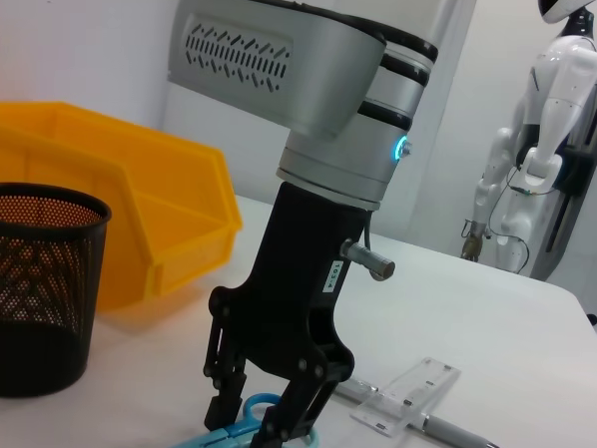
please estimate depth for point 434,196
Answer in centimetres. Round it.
273 centimetres
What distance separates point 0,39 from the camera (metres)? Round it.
0.52 metres
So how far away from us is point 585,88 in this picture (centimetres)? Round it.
183 centimetres
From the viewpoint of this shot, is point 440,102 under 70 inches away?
Yep
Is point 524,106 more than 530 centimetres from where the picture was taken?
Nope
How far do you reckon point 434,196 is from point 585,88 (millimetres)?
972 millimetres
